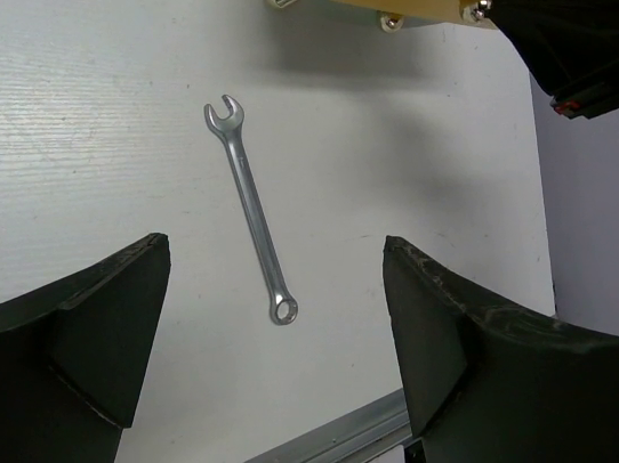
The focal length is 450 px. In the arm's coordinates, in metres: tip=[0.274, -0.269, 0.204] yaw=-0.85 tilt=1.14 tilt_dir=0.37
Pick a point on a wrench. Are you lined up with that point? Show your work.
Wrench: pixel (282, 308)
Going straight down, the gripper lands at: (115, 248)
Gap right in the picture ≈ 0.135 m
Gap up in the picture ≈ -0.048 m
Picture right, in the arm's axes = (cos(yaw), sin(yaw)) = (cos(-0.85), sin(-0.85)) = (0.660, -0.751)
Picture up, in the arm's axes = (-sin(yaw), cos(yaw)) = (0.751, 0.660)
Move = gap right · picture right + gap up · picture up = 0.135 · (0.660, -0.751) + (-0.048) · (0.751, 0.660) = (0.053, -0.133) m
Goal = tip + move = (0.274, -0.269) + (0.053, -0.133) = (0.327, -0.402) m
Length of the move = √(0.053² + (-0.133)²) = 0.143 m
Lined up (within 0.02 m)? 0.143 ≥ 0.02, so no
